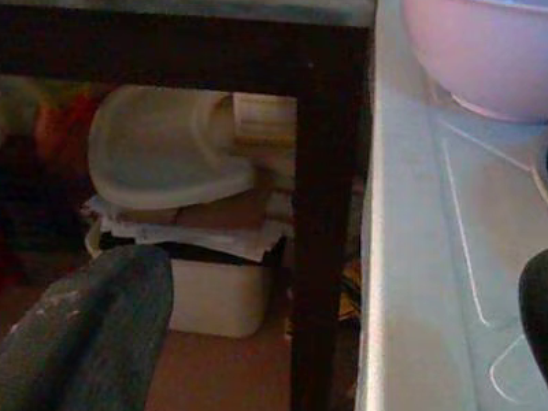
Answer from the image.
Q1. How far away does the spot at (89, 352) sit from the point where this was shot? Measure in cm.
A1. 6.7

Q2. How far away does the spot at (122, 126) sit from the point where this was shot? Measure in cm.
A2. 110.2

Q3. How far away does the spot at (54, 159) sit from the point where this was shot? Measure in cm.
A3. 113.3

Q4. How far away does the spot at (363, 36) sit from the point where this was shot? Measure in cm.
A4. 46.4

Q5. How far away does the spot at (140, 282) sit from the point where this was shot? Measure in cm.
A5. 8.6

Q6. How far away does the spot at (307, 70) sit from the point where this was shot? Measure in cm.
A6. 49.7

